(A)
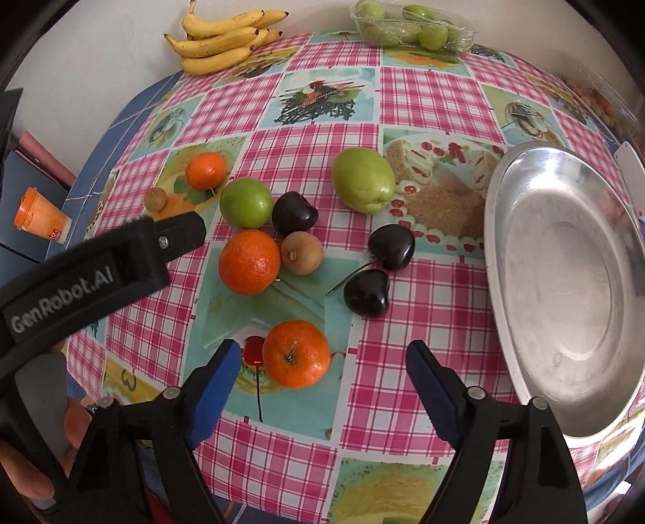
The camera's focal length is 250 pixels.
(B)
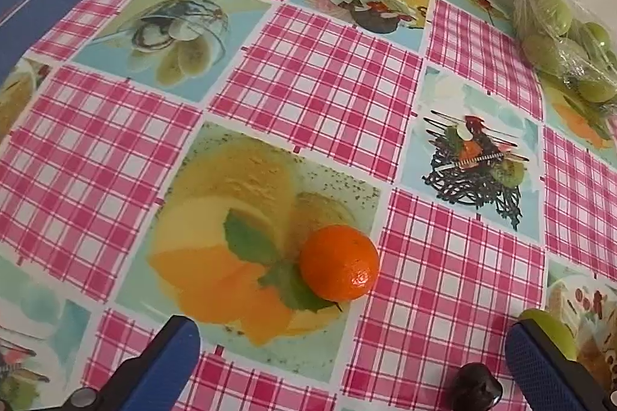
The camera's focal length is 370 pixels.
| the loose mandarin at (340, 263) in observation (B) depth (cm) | 16.0 |
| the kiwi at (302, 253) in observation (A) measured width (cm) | 2.5 |
